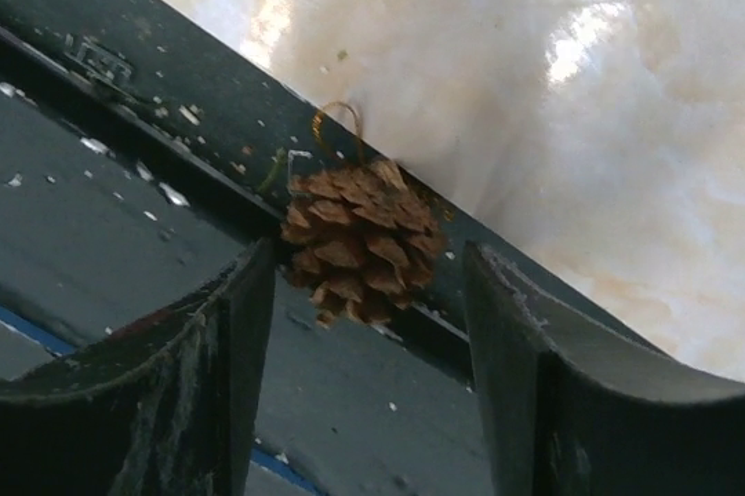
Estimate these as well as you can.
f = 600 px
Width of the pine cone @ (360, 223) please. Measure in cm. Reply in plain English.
3.4 centimetres, roughly.
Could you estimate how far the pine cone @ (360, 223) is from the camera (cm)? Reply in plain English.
About 13.2 centimetres from the camera.
